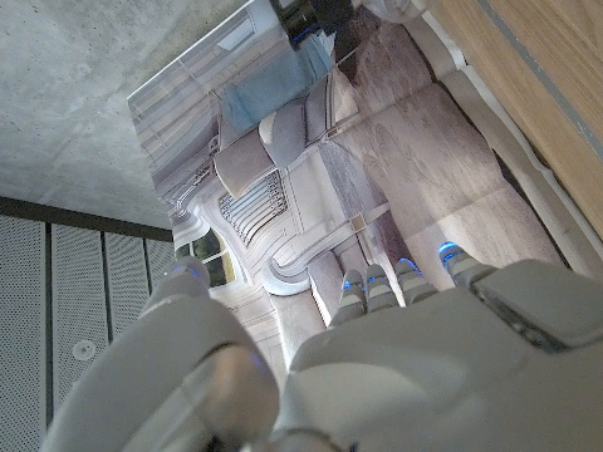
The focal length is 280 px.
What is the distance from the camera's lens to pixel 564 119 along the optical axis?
0.915ft

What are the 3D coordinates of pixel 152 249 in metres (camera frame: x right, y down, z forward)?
(-0.816, 0.125, 1.658)

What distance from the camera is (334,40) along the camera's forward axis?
2.393 ft

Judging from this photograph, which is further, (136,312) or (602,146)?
(136,312)

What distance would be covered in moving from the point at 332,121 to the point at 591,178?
40.9cm

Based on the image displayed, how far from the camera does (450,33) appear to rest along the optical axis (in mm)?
482

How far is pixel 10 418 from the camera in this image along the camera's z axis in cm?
97.9

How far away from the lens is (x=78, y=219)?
1.458 m

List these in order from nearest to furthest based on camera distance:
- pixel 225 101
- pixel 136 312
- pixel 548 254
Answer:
pixel 548 254 → pixel 225 101 → pixel 136 312

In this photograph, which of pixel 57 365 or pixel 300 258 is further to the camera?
pixel 57 365

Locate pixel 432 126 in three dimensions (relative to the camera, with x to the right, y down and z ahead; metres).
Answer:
(0.219, -0.151, 0.445)

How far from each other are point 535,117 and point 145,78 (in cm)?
111.4

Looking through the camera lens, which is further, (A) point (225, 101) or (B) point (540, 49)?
(A) point (225, 101)

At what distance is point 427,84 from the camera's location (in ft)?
1.611

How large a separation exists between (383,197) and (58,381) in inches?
52.35

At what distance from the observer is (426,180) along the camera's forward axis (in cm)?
42.7

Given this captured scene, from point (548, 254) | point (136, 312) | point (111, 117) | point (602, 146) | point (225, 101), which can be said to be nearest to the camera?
point (602, 146)

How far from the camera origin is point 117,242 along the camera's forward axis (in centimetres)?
153.7

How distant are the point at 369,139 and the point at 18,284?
1394mm

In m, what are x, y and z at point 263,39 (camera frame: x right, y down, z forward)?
(-0.106, -0.506, 0.869)

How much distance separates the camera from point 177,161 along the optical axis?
38.49 inches

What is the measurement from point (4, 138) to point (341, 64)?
117.0 centimetres

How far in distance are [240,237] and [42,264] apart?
106.6cm
